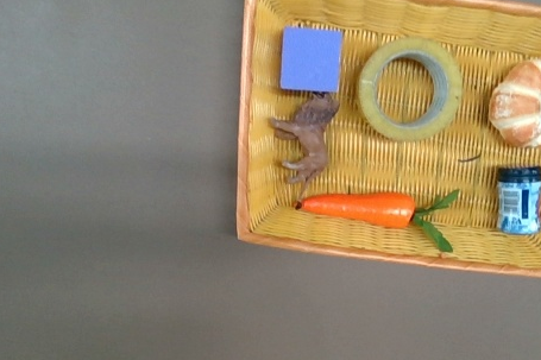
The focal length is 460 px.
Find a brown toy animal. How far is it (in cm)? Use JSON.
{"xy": [310, 120], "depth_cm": 51.0}
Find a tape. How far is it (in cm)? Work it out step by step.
Position in the image: (427, 51)
Edges: (358, 89), (461, 89)
Size in the image = 461 − 358 = 103 px
Actual size ≈ 10.9 cm
Distance = focal length × actual size / size in the image = 460 × 10.9 / 103 = 48.7 cm
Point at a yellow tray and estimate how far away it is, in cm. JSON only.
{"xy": [490, 33], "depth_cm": 49.3}
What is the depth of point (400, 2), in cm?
46.1
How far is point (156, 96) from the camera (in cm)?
53.4
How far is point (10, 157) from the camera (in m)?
0.550
